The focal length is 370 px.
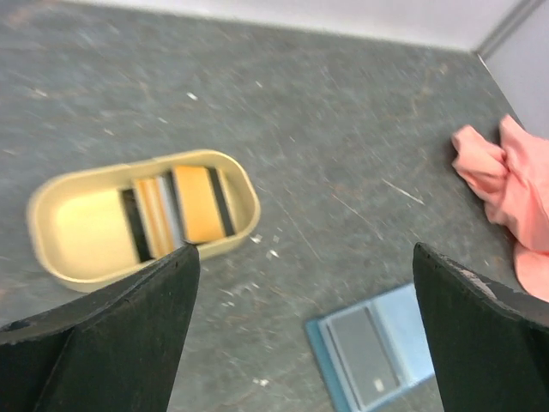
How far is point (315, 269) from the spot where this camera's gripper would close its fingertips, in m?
0.272

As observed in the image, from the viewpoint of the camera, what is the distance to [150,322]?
4.20 inches

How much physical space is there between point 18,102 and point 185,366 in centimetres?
31.6

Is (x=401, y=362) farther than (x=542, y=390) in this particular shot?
Yes

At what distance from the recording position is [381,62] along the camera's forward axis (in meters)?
0.639

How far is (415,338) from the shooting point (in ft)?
1.290

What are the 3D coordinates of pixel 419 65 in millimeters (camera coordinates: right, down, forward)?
(273, -263, 672)

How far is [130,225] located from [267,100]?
0.817ft

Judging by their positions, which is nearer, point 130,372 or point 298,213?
point 130,372

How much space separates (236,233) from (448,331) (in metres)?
0.287

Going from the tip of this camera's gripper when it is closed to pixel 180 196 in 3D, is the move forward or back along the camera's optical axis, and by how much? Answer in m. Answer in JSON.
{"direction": "forward", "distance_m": 0.220}

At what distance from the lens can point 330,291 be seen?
1.331 feet

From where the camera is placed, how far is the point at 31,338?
0.223 feet

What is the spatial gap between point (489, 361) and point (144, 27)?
550 mm

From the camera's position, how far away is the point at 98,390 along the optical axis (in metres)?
0.082

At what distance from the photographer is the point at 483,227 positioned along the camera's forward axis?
526mm

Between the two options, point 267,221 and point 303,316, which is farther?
point 267,221

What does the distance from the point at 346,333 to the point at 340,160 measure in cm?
23.1

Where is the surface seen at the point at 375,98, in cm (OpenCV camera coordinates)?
(16.3, -17.3, 58.5)

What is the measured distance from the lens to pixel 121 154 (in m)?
0.410

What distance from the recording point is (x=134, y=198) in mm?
382

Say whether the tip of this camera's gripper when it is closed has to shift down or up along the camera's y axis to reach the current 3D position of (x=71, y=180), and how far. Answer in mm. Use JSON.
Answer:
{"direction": "up", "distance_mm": 41}

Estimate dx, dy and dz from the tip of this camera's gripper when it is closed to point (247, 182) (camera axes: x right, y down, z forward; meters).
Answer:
(-0.039, -0.043, 0.239)

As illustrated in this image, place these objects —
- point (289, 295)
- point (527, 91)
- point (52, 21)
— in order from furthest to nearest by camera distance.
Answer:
point (527, 91), point (52, 21), point (289, 295)

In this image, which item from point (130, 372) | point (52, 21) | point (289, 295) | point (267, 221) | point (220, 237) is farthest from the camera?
point (52, 21)

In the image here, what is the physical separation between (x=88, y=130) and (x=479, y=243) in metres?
0.516

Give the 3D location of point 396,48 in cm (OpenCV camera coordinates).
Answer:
(22.8, -29.4, 67.3)
